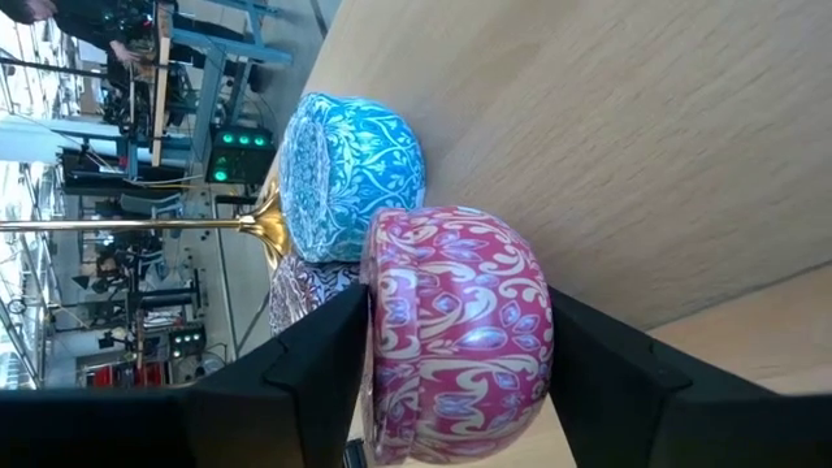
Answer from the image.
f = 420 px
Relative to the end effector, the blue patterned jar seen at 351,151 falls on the left.
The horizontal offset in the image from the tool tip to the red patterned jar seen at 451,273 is 0.003 m to the left.
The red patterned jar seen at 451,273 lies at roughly 0.087 m from the camera.
